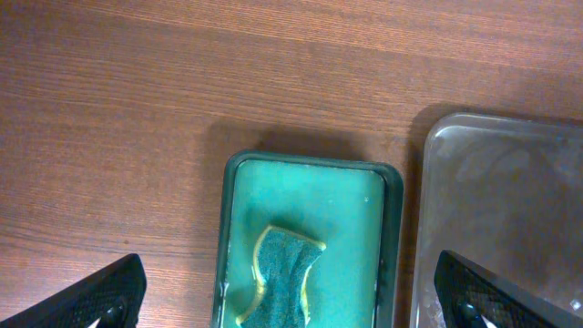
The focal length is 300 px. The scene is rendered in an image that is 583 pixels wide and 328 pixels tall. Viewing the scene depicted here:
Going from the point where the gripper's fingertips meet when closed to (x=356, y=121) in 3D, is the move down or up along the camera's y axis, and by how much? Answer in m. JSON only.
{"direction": "up", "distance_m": 0.086}

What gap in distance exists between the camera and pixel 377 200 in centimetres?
34.8

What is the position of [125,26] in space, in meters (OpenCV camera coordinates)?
(-0.197, -0.163, 0.346)

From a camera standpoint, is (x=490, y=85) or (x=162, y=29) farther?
(x=490, y=85)

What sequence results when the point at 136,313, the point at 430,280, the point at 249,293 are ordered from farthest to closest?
the point at 430,280, the point at 249,293, the point at 136,313

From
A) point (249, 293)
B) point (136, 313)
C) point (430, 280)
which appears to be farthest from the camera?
point (430, 280)

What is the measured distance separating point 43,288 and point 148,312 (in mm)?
117

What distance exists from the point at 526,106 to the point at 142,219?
0.491 m

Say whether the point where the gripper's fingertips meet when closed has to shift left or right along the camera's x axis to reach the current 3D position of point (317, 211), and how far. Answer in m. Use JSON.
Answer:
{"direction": "right", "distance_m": 0.030}

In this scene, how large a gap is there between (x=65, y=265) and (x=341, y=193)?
32.0 cm

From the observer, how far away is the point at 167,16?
0.350 m

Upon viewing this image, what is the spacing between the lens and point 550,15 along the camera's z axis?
38.4 centimetres

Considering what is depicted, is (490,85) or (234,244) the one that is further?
(490,85)

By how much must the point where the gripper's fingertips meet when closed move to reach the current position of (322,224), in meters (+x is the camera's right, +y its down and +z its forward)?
(0.035, 0.035, 0.247)

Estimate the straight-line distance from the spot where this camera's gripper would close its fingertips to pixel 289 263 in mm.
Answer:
229

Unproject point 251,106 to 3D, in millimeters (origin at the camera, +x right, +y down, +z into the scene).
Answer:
(-48, -70, 351)

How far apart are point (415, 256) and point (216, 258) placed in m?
0.234

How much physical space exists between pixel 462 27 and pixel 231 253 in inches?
15.72

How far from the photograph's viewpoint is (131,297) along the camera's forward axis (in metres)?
0.089

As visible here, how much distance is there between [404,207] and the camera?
0.355 m

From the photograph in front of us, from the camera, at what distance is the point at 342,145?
35.5 centimetres

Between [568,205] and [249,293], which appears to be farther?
[568,205]

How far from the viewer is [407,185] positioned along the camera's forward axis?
1.171 feet

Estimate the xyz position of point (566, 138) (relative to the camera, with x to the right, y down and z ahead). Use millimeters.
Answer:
(349, -33, 373)

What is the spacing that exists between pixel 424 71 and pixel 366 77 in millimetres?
74

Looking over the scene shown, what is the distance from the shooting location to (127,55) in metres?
0.344

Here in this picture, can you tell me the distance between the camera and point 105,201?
33.2cm
